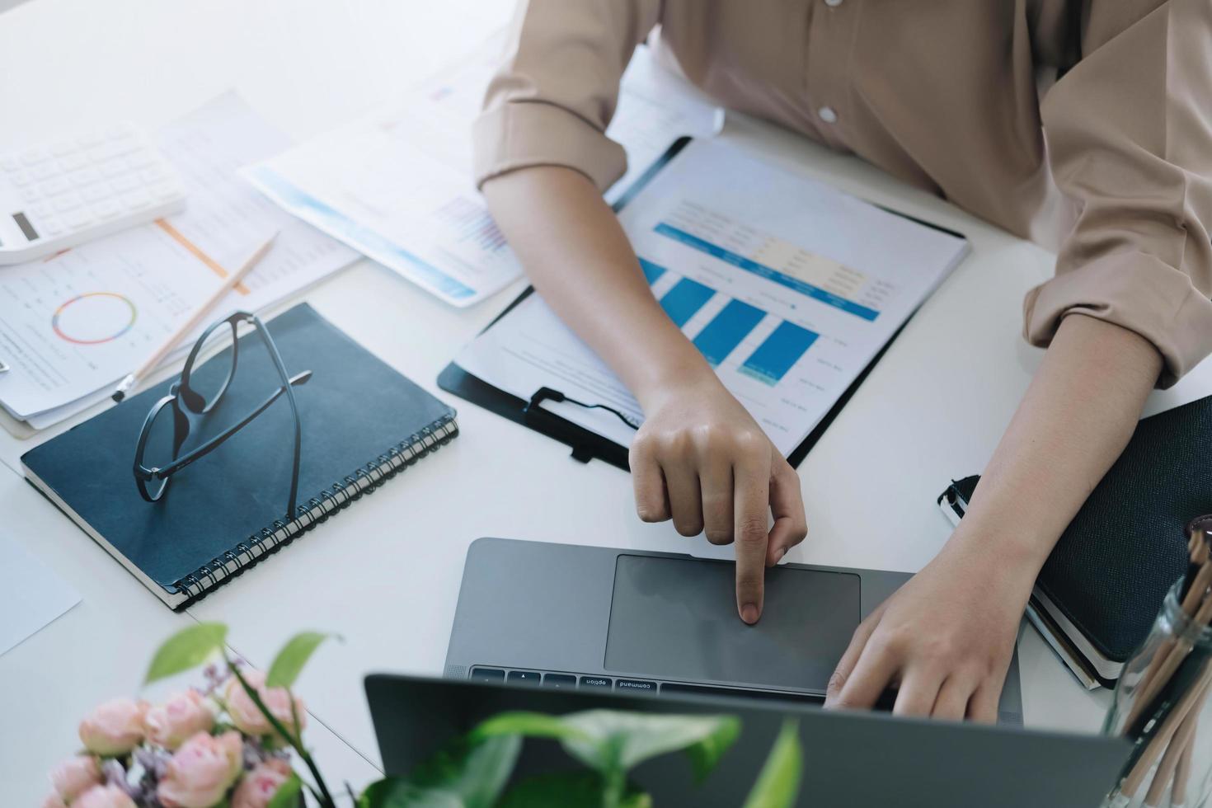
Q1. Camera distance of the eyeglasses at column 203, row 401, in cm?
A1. 93.3 centimeters from the camera.

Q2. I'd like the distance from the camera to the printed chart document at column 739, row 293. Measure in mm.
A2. Depth: 1026 millimeters.

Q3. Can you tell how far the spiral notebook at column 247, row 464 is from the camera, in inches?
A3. I'd say 35.7 inches.

